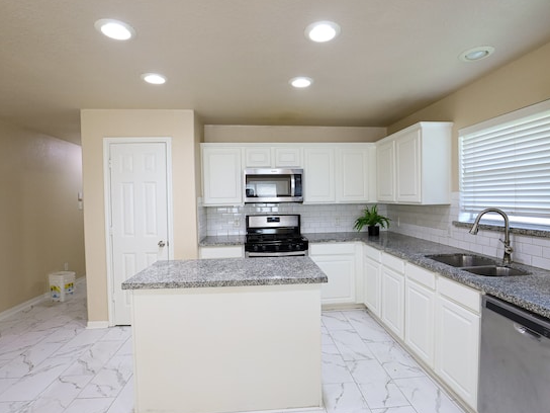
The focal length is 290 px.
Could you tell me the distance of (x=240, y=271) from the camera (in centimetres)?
198

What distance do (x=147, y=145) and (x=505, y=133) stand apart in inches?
135

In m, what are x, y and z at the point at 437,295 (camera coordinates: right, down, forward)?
(1.18, 0.64, 2.09)

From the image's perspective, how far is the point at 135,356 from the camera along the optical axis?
1.85 m

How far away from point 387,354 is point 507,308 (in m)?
1.42

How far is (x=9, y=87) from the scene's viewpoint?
2.63 metres

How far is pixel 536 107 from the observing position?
194 centimetres

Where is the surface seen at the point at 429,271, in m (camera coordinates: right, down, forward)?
(1.17, 0.49, 2.18)

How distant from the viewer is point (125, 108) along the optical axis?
10.7 ft

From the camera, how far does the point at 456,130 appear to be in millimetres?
2762

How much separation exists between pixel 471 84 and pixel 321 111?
153cm

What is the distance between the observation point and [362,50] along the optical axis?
196 centimetres

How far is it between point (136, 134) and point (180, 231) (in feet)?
3.88

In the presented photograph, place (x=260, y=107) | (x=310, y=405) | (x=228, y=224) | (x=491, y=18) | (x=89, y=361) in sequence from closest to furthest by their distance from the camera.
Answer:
(x=491, y=18), (x=310, y=405), (x=89, y=361), (x=260, y=107), (x=228, y=224)

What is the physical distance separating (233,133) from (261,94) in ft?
4.43

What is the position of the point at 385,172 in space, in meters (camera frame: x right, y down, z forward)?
(1.38, -0.42, 3.59)

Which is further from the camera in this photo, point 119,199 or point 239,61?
point 119,199

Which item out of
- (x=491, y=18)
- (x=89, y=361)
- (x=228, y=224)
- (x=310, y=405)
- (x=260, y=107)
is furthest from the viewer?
(x=228, y=224)

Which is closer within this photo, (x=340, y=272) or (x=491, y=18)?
(x=491, y=18)

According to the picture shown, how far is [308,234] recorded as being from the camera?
13.4 feet

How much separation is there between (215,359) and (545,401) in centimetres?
170

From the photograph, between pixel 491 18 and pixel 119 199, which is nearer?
pixel 491 18

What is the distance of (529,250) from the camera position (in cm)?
201
